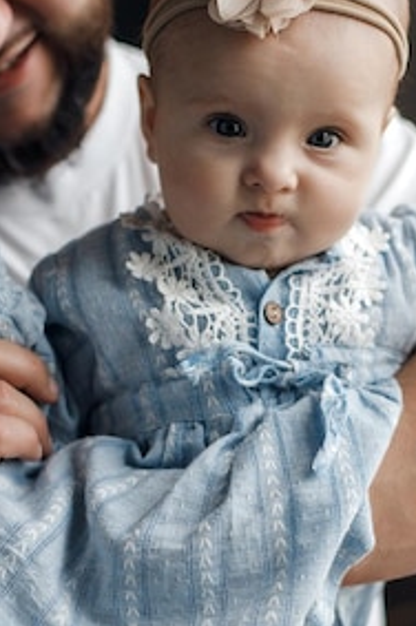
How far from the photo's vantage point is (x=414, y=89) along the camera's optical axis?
303 cm

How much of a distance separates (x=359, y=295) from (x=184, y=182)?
0.14 meters

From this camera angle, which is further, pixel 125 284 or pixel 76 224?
pixel 76 224

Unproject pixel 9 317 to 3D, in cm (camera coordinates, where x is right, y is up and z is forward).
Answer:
(-12, 0, 115)

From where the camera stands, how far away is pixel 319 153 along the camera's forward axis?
1.07 meters

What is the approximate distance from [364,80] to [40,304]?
0.86 feet

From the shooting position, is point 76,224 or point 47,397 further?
point 76,224

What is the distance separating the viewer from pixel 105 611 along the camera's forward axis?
1.07m

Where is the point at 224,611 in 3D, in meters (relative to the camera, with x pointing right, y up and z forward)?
(0.01, -0.18, 1.06)

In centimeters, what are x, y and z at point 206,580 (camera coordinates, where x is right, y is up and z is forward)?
(0, -16, 106)

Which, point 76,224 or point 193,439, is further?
point 76,224

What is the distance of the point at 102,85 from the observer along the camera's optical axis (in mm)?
1418

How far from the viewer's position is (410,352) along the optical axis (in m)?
1.20

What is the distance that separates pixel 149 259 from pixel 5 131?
239 mm

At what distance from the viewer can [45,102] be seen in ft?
4.37

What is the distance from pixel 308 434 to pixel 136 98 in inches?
17.4

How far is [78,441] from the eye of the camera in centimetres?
114

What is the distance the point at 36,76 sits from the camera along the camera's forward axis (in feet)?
4.35

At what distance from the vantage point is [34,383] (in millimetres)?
1128

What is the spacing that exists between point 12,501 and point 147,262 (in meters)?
0.17

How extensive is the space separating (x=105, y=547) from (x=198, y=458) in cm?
8
